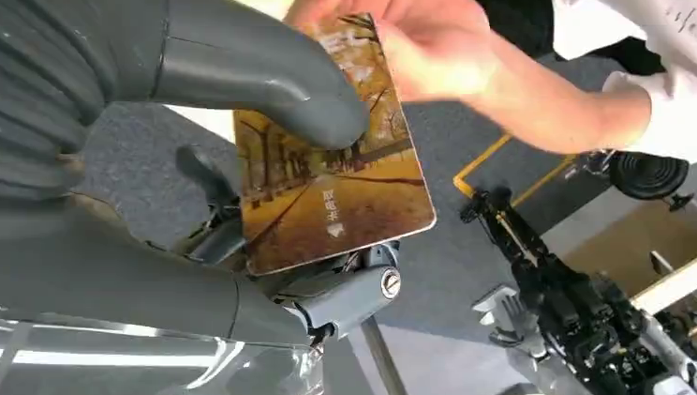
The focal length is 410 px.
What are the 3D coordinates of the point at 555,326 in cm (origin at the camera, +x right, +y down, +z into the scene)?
(84.9, 52.7, 162.9)

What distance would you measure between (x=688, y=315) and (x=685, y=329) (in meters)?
0.13

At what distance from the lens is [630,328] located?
1545mm

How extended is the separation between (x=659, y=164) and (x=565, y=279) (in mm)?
818

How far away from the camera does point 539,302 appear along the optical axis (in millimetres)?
1676

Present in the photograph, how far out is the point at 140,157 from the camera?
1413 mm

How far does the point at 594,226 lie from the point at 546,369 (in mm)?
1491

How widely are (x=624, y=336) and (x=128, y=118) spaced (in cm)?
197.3

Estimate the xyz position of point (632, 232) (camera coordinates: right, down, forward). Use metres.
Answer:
(1.749, 0.213, 2.413)

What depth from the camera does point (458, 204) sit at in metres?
2.14

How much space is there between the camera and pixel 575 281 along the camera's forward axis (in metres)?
1.77

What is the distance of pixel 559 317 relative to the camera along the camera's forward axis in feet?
5.32

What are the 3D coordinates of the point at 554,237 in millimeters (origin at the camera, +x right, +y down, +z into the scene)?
(1409, 276, 2719)

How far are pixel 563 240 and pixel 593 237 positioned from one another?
182 mm

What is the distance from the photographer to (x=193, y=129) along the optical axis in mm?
1403

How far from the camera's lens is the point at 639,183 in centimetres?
199.9

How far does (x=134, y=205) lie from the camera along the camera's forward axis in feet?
5.07
